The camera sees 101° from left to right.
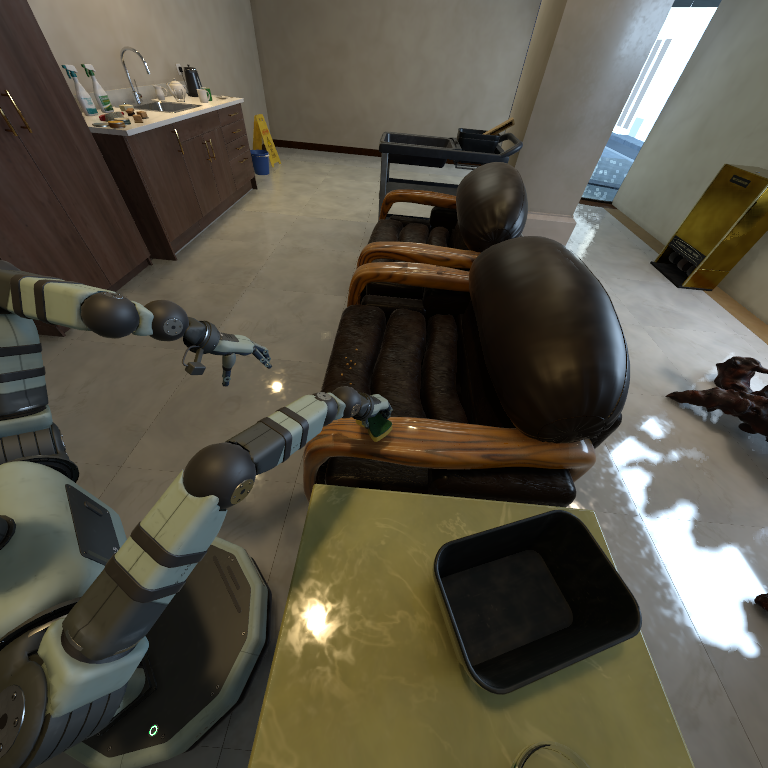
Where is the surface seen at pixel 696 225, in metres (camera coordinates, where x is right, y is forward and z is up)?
(2.977, 2.982, 1.510)

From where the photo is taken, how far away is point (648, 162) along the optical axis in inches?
165.63

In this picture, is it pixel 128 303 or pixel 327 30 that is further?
pixel 327 30

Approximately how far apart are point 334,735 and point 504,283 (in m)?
1.213

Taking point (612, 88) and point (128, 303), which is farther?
point (612, 88)

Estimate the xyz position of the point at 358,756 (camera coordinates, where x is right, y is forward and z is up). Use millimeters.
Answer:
(-45, 548, -652)

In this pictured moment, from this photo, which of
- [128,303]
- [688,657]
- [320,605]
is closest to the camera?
[128,303]

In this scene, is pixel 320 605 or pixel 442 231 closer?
pixel 320 605

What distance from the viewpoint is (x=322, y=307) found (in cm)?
243.5

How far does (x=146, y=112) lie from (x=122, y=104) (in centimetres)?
40.7

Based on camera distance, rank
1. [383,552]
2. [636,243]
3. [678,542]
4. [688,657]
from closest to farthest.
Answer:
1. [383,552]
2. [688,657]
3. [678,542]
4. [636,243]

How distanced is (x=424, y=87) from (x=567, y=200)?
3.938m

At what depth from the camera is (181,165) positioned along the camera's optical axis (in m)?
2.713

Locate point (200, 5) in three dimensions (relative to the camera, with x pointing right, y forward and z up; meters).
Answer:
(-2.107, 3.595, 4.347)

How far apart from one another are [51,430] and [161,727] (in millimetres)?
766

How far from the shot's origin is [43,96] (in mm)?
1754

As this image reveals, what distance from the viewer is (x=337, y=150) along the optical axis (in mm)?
5877

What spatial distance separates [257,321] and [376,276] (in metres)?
1.094

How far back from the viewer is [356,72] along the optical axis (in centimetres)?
510.9

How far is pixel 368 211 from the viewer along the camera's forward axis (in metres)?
3.920

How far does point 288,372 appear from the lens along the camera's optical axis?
193.6 cm

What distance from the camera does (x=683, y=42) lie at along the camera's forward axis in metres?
8.625

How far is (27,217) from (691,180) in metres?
5.929
